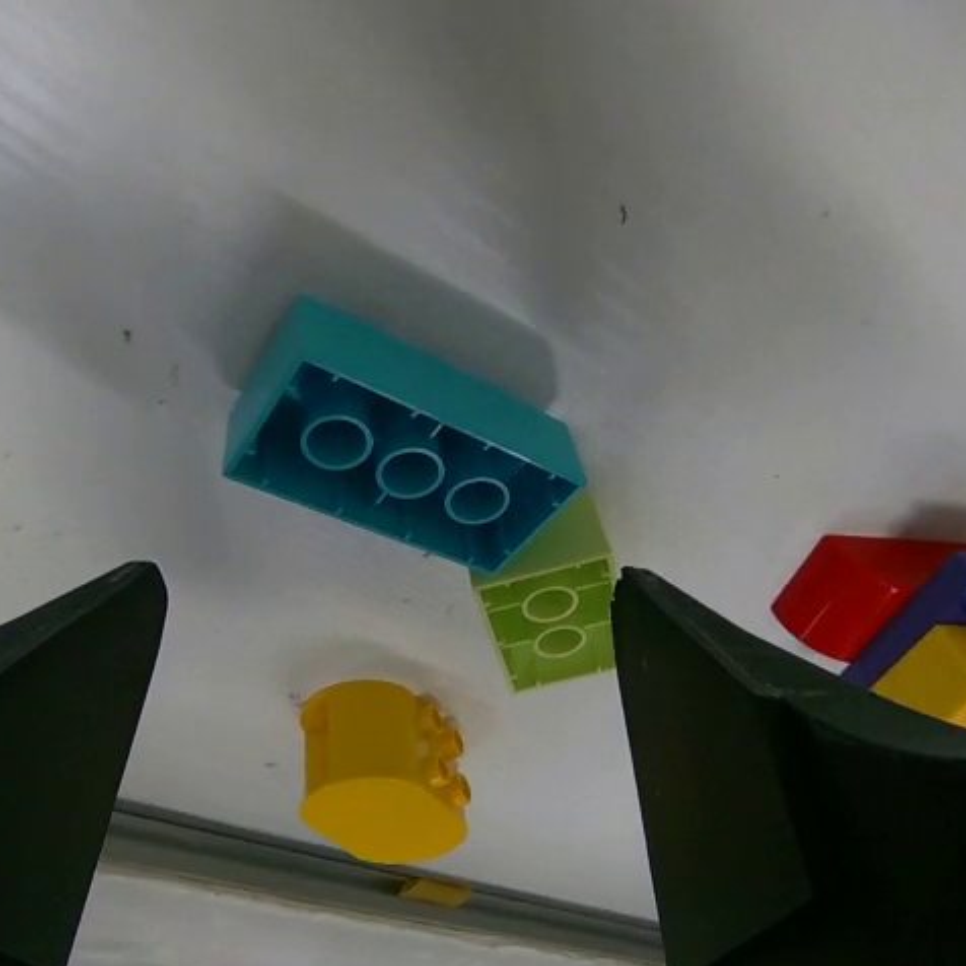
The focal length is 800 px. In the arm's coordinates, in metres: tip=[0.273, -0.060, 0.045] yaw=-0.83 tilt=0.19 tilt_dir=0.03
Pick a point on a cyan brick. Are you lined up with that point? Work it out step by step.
Cyan brick: at (406, 437)
Spot straight below the gripper: (367, 524)
Gap right in the picture: about 0.008 m
Gap up in the picture: about 0.022 m
Picture right, in the arm's axes = (cos(yaw), sin(yaw)) = (cos(-0.83), sin(-0.83)) = (0.675, -0.738)
Picture up, in the arm's axes = (-sin(yaw), cos(yaw)) = (0.738, 0.675)
Move = gap right * picture right + gap up * picture up = 0.008 * (0.675, -0.738) + 0.022 * (0.738, 0.675) = (0.022, 0.009) m
Goal = tip + move = (0.273, -0.060) + (0.022, 0.009) = (0.295, -0.051) m
Distance to move = sqrt(0.022^2 + 0.009^2) = 0.024 m
Lined up (within 0.02 m)? 0.024 >= 0.02, so no
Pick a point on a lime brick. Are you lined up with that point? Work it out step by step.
Lime brick: at (548, 599)
Spot straight below the gripper: (367, 524)
Gap right in the picture: about 0.041 m
Gap up in the picture: about -0.029 m
Picture right, in the arm's axes = (cos(yaw), sin(yaw)) = (cos(-0.83), sin(-0.83)) = (0.675, -0.738)
Picture up, in the arm's axes = (-sin(yaw), cos(yaw)) = (0.738, 0.675)
Move = gap right * picture right + gap up * picture up = 0.041 * (0.675, -0.738) + (-0.029) * (0.738, 0.675) = (0.006, -0.050) m
Goal = tip + move = (0.273, -0.060) + (0.006, -0.050) = (0.279, -0.110) m
Distance to move = sqrt(0.006^2 + (-0.050)^2) = 0.050 m
Lined up (within 0.02 m)? 0.050 >= 0.02, so no
